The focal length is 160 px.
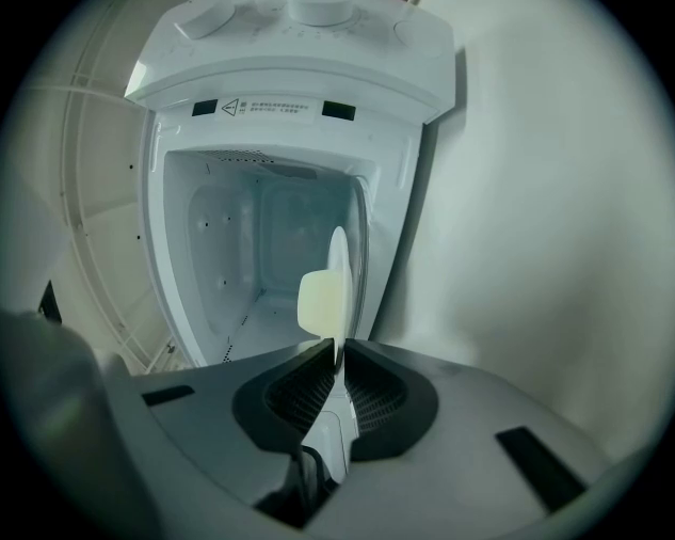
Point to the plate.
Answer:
(340, 260)

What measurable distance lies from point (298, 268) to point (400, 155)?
0.340m

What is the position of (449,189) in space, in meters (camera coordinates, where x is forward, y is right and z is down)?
(0.095, 0.082, -0.058)

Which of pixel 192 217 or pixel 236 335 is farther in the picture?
pixel 236 335

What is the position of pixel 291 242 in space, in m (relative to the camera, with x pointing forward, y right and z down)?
(0.369, -0.109, -0.064)

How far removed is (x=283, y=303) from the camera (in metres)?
0.396

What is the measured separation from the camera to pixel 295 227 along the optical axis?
0.356 metres

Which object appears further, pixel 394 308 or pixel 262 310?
pixel 262 310

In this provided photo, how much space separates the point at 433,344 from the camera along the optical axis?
0.105 meters

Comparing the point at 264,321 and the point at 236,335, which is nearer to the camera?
the point at 236,335

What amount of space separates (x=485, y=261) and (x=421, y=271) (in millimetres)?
57

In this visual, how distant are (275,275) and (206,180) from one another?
28.3cm

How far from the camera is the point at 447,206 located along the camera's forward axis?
98 millimetres

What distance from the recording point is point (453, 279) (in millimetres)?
93

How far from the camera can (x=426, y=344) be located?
4.43 inches

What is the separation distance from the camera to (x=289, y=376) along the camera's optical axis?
0.066 meters

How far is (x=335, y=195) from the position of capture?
328 mm

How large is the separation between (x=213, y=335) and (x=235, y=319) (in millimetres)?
80
